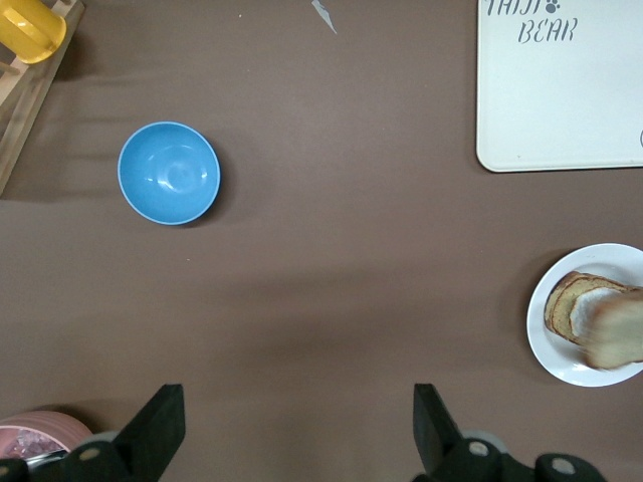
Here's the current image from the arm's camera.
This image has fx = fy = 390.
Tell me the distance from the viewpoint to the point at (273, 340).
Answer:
23.6 inches
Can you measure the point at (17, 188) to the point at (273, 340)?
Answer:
17.2 inches
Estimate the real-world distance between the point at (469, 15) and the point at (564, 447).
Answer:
27.1 inches
